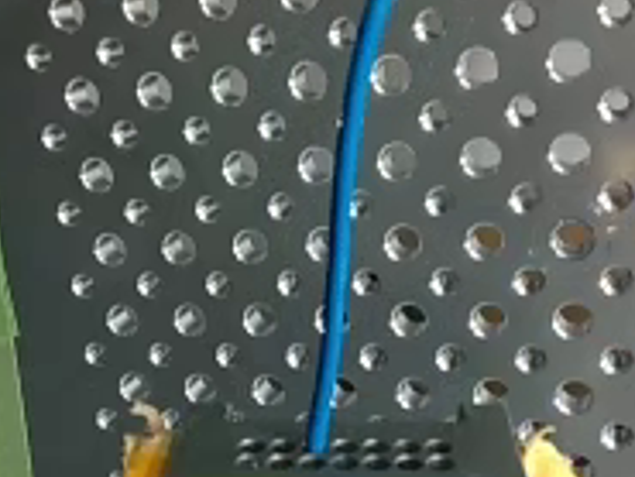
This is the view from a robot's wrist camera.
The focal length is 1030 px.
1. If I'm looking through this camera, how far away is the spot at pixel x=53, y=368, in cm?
29.3 cm.
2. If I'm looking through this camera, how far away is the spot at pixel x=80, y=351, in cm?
28.9 cm.
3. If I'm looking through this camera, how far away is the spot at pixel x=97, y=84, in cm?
26.5 cm.
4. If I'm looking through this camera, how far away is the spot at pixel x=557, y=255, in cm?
24.4 cm.
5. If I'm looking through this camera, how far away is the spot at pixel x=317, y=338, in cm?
26.7 cm.
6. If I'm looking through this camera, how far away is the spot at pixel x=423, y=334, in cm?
25.9 cm.
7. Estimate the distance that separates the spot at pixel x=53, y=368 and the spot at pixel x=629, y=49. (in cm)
17.5 cm.
